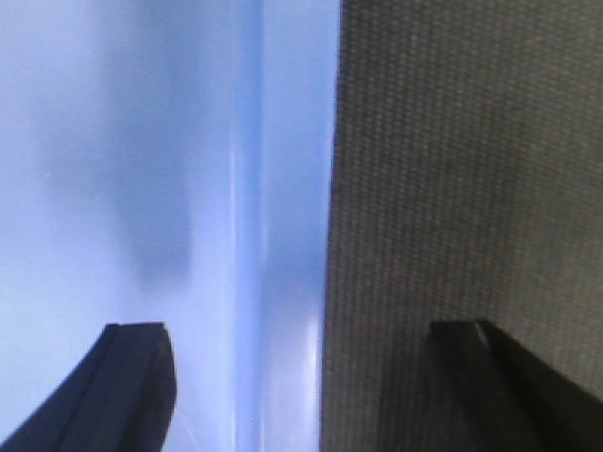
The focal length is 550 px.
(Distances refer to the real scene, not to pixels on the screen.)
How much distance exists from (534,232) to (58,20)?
0.125 metres

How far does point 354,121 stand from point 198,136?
38mm

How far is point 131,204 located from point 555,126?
0.342 ft

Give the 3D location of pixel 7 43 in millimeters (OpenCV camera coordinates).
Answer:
(-68, -42, 126)

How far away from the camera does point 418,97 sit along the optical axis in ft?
0.437

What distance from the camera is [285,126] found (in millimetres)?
108

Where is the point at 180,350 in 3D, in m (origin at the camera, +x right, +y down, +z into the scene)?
(-0.032, 0.033, 0.147)

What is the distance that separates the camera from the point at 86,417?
84 millimetres

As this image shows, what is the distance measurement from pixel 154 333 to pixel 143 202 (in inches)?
1.60

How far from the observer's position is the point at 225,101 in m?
0.128

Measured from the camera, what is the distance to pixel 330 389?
15.8cm

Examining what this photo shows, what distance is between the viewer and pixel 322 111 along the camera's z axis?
10.8 centimetres

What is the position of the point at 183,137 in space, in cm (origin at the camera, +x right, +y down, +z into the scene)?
(-2.8, -2.1, 13.0)

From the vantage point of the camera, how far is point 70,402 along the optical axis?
0.285 ft

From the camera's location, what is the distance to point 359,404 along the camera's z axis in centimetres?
15.9

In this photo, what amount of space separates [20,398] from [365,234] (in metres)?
0.105

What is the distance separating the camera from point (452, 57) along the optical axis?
130 mm

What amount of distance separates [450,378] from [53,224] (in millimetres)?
101
